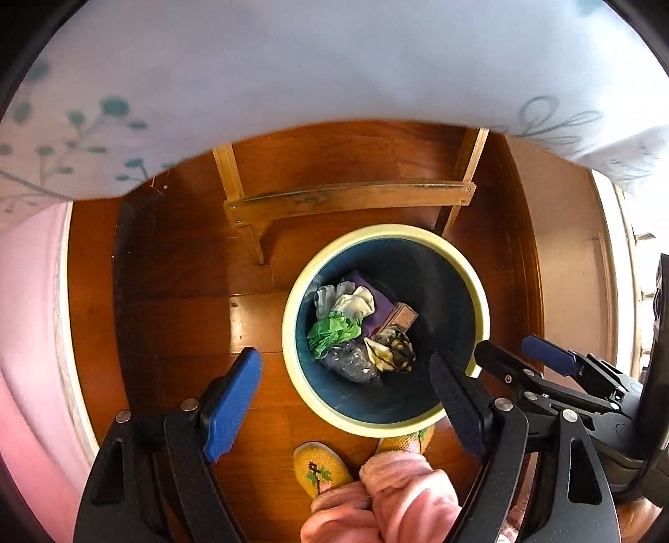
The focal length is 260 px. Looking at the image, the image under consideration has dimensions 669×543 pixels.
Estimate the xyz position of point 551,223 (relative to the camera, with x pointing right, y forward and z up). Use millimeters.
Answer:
(506, 461, 152)

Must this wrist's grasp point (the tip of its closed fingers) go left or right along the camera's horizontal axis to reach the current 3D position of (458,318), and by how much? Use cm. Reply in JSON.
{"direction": "right", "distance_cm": 16.3}

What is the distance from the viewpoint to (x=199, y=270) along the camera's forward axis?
0.511m

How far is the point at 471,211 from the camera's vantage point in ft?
1.996

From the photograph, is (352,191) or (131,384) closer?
(352,191)

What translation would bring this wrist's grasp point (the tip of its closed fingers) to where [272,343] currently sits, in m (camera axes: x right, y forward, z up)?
(-0.147, 0.385, -0.087)

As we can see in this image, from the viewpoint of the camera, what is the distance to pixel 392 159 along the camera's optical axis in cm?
59.7

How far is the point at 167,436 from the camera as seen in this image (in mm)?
52

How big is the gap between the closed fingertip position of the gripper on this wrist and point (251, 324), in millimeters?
432

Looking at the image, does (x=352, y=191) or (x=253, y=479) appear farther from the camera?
(x=253, y=479)

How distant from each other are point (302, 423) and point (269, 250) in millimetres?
385

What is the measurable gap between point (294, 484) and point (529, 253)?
840 mm

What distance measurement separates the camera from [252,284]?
0.523m

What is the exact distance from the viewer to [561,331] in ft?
1.435

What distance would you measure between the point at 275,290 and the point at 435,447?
0.535m

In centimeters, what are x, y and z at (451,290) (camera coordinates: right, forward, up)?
(15.0, 33.4, -0.7)

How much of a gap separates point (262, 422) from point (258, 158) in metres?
0.616

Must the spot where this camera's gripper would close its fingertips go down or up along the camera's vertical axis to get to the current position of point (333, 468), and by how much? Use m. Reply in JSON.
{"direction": "down", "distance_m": 0.355}

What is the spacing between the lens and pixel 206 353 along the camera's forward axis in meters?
0.496

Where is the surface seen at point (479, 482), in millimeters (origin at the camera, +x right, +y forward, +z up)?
(33, 42, -48)

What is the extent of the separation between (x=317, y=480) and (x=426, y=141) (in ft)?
2.943

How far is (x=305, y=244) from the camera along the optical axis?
545 mm

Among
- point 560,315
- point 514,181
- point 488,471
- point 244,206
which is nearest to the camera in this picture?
point 488,471

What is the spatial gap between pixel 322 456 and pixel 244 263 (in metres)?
0.450

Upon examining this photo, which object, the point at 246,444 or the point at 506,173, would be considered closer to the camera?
the point at 246,444

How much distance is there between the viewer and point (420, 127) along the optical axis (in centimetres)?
62.6

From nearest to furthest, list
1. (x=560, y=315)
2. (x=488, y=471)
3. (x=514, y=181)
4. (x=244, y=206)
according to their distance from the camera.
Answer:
(x=488, y=471), (x=244, y=206), (x=560, y=315), (x=514, y=181)
